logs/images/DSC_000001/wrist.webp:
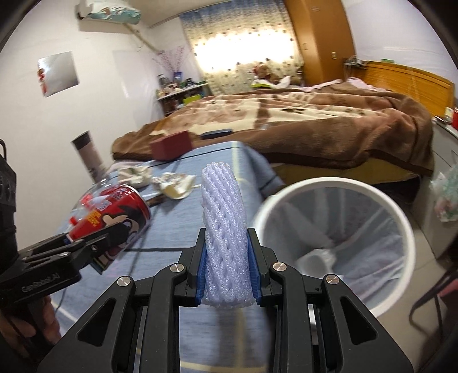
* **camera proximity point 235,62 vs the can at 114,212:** the can at 114,212
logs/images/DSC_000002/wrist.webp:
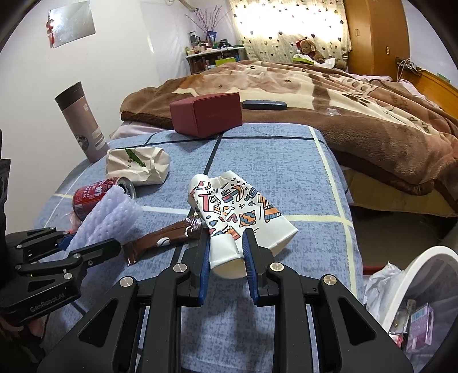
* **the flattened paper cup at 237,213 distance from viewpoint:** 13.4 cm
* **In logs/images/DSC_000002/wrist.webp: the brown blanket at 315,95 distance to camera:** 56.9 cm
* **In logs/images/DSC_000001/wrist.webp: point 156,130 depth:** 94.0 cm
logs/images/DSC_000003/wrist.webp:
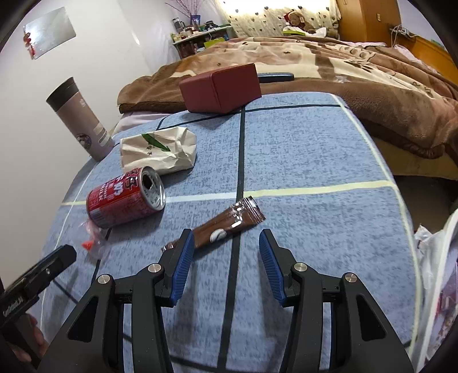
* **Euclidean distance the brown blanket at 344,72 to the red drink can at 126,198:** 72.1 cm
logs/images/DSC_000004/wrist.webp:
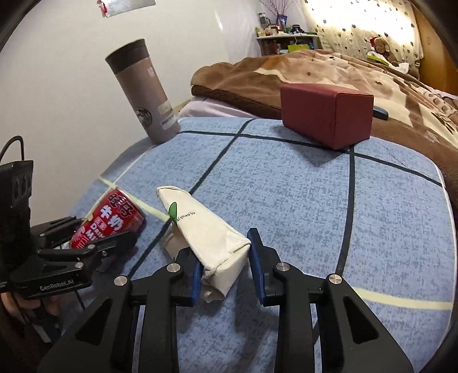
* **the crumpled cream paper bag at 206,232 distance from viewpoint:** 9.8 cm
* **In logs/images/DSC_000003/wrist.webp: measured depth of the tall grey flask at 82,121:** 24.6 cm
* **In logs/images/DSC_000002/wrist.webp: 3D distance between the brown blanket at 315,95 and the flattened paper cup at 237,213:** 69.1 cm
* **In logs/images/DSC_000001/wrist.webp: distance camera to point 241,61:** 206.7 cm
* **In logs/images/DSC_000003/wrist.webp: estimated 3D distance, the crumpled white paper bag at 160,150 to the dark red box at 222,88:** 12.7 cm
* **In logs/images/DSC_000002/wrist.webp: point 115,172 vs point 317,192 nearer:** point 317,192
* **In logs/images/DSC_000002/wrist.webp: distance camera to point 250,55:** 177.7 cm
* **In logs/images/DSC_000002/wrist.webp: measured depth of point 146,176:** 21.6 cm
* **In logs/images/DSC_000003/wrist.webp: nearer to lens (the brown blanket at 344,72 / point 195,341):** point 195,341
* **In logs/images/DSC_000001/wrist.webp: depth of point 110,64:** 121.4 cm
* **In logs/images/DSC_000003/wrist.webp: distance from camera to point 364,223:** 10.9 cm
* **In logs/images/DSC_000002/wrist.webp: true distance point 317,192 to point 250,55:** 237.2 cm
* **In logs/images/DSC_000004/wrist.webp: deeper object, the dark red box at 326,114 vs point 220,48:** point 220,48
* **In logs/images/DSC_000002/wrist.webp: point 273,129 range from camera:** 28.4 cm
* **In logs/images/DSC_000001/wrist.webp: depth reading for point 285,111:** 80.3 cm
